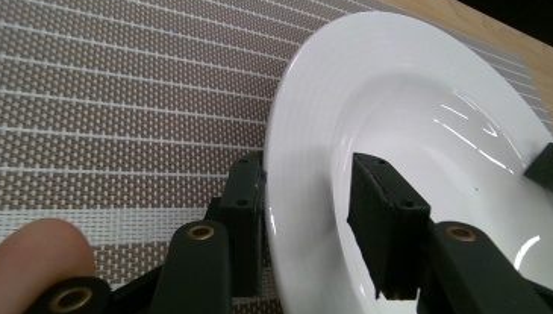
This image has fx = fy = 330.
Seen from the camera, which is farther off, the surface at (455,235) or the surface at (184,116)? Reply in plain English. Looks like the surface at (184,116).
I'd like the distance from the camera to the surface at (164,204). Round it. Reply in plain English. Maybe 4 in.
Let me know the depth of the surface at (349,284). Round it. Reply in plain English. Looks like 3 in.
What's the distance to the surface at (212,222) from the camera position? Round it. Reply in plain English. Close to 3 in.
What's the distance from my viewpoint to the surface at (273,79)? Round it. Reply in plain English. About 6 in from the camera.
